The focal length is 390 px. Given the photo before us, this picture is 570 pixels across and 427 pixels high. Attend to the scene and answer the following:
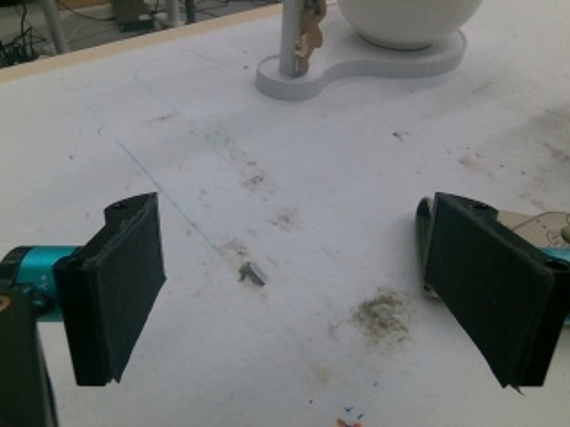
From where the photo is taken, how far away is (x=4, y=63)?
1274 millimetres

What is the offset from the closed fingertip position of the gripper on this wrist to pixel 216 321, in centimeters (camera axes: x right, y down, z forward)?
(-3.4, 4.2, 6.3)

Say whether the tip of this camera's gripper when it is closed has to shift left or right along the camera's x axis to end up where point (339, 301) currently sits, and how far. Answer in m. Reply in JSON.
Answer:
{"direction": "right", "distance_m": 0.024}

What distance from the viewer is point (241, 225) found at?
220mm

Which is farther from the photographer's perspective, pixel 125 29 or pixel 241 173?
pixel 125 29

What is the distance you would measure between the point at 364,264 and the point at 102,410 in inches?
5.45

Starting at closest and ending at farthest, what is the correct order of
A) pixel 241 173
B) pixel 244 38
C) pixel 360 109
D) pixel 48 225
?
pixel 48 225
pixel 241 173
pixel 360 109
pixel 244 38

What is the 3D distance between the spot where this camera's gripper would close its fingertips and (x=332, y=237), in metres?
0.108

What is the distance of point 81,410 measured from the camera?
14.5 centimetres

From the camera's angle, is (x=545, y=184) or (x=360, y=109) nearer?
(x=545, y=184)

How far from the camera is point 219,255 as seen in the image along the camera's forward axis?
0.669 ft

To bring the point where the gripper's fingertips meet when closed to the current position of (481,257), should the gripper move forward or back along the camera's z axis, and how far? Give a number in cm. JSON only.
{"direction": "back", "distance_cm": 2.7}

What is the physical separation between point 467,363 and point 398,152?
6.05 inches

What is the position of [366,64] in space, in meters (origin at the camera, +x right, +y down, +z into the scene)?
(0.073, -0.136, 0.357)

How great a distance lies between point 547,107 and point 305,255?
0.279 metres

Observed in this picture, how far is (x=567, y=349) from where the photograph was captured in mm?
184

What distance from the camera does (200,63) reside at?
1.179 feet

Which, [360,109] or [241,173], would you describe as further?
[360,109]

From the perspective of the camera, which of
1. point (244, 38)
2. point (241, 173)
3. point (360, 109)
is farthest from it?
point (244, 38)

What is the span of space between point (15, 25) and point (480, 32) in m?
2.119

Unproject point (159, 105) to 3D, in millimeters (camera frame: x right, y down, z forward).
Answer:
(-100, -86, 302)

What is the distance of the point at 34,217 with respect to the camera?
0.211 m

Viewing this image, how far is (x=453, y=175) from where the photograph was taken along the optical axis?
0.268 metres

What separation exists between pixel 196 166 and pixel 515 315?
0.210 m

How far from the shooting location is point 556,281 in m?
0.070

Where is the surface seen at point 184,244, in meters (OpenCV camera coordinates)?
(-0.055, 0.017, 0.207)

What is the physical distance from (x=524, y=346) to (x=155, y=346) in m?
0.140
